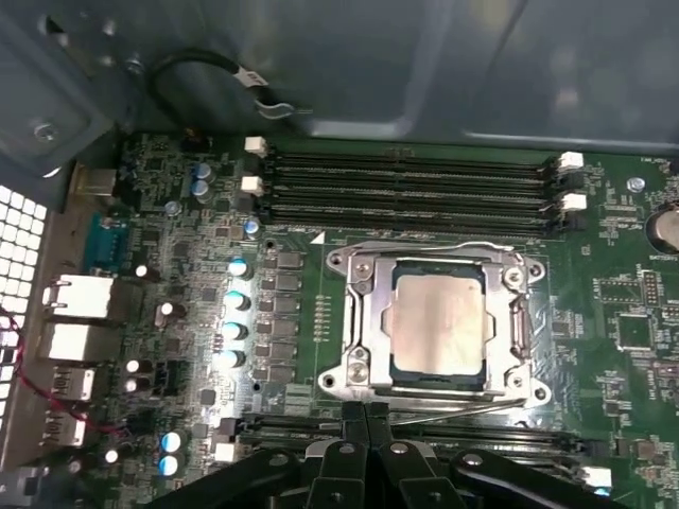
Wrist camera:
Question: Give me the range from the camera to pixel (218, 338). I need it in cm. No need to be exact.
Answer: about 19 centimetres

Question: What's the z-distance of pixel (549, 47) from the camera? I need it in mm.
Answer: about 147 millimetres

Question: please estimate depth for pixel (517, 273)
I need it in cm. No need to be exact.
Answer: about 19 centimetres

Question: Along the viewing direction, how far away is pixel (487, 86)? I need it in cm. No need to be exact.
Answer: about 17 centimetres

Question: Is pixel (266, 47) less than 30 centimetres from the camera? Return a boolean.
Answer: true

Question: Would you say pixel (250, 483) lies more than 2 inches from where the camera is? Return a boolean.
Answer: true

